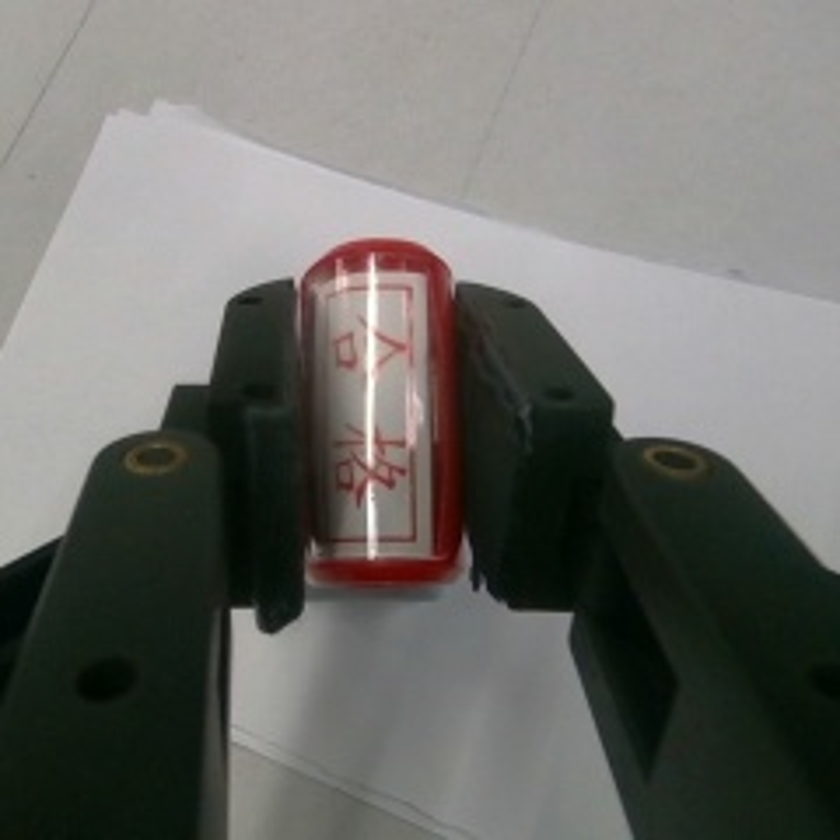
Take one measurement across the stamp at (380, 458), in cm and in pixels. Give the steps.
Physical size ~ 4.7 cm
Edge pixels: (375, 239), (384, 585)
Size in pixels = sqrt((384 - 375)**2 + (585 - 239)**2) = 346 px
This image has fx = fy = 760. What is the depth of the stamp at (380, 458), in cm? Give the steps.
Depth = focal length * physical size / size in pixels = 760 * 4.7 / 346 = 10.3 cm
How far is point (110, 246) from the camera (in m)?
0.15
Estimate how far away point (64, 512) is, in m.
0.14
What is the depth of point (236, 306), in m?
0.11
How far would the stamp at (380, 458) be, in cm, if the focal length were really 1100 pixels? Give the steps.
Depth = focal length * physical size / size in pixels = 1100 * 4.7 / 346 = 14.9 cm
